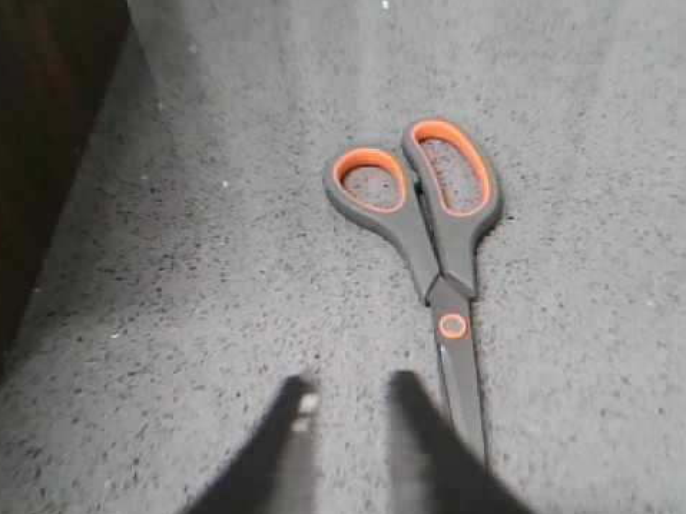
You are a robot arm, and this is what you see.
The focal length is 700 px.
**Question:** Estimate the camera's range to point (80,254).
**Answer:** 12.7 in

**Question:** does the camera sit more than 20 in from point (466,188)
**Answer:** nope

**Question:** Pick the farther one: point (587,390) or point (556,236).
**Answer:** point (556,236)

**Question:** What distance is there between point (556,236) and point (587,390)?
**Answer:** 3.0 in

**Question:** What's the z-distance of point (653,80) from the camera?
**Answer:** 14.8 in

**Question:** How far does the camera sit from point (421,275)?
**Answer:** 11.6 in

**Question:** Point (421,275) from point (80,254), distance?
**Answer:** 6.1 in

